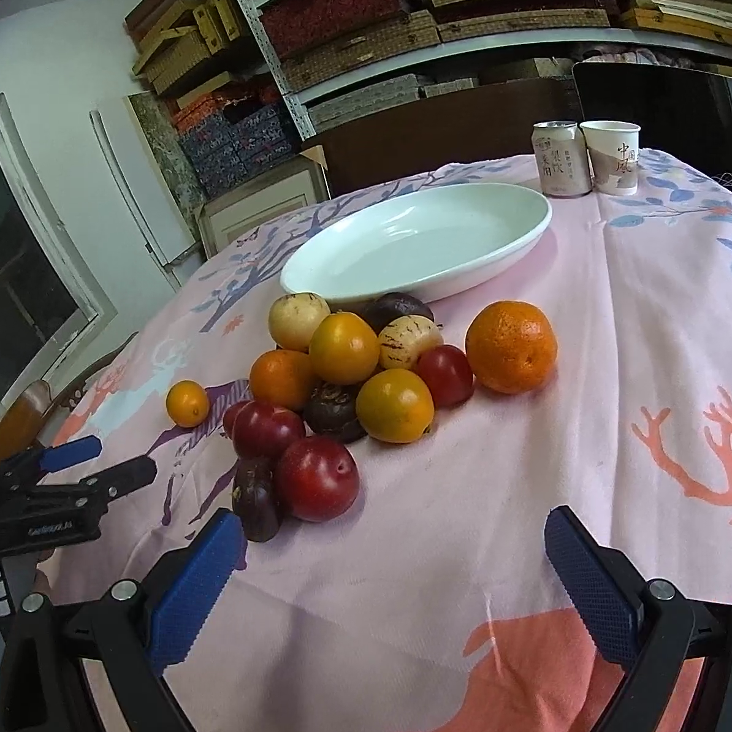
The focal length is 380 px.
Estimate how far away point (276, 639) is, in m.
0.135
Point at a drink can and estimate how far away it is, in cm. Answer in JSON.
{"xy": [557, 143], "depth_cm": 31.5}
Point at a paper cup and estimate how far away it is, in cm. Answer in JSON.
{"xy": [612, 143], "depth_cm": 28.1}
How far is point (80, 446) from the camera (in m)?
0.223
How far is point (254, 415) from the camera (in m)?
0.194
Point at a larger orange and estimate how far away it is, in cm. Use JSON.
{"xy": [509, 344], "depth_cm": 16.8}
